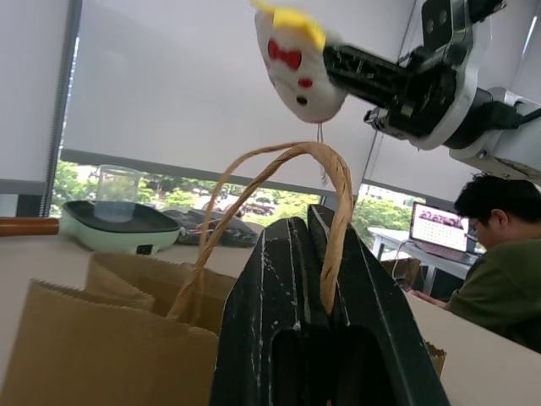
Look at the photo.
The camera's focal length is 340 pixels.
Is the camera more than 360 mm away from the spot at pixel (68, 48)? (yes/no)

Yes

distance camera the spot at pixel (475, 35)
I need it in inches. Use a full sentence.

Along the camera's viewing axis, the spot at pixel (475, 35) is 7.8 in out.

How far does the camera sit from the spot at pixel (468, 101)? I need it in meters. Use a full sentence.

The spot at pixel (468, 101) lies at roughly 0.208 m from the camera.

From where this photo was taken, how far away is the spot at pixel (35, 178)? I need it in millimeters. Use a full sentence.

Relative to the camera, the spot at pixel (35, 178) sits at a depth of 681 mm.

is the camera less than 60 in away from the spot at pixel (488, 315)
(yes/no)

Yes

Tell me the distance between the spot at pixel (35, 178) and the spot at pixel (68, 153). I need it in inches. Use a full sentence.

The actual distance between the spot at pixel (35, 178) and the spot at pixel (68, 153) is close to 3.3 in.

